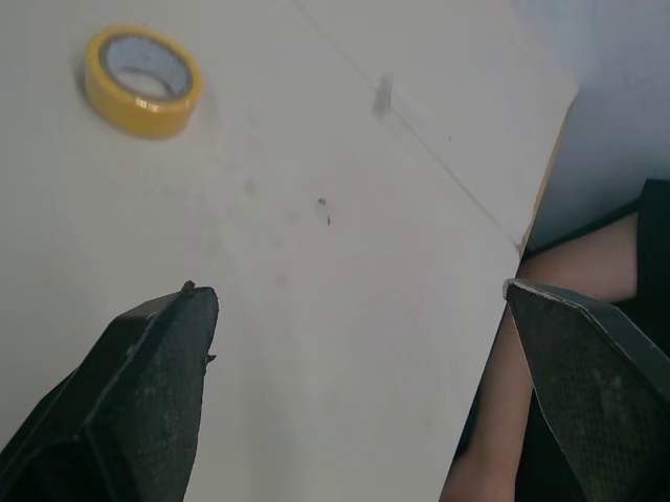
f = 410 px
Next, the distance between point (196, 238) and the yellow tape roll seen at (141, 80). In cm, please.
8.1
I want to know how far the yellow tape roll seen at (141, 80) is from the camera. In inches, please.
7.6
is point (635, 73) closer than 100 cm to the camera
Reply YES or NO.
YES.
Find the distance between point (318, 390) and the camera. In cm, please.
18.4
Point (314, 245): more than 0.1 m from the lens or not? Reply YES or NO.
YES.
